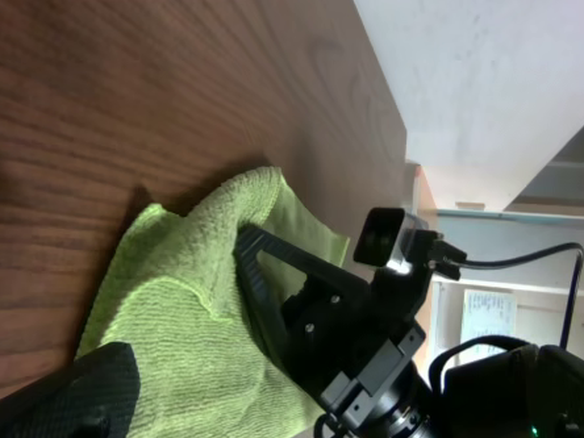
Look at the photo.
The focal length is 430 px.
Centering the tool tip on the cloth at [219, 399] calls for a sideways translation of 0.055 meters left.
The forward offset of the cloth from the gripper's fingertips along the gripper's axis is 0.081 meters.
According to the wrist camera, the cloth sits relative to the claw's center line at 0.107 meters down.
